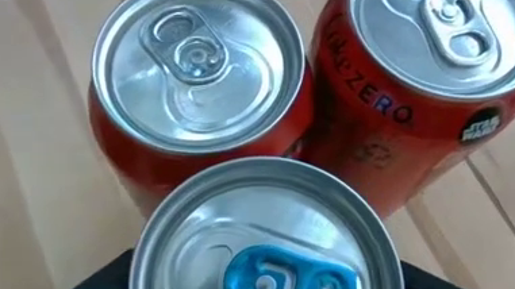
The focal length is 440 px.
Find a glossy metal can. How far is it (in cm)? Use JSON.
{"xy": [202, 95], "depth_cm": 10.9}
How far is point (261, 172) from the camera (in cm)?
9.1
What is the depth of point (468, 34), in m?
0.114
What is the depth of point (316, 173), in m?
0.090
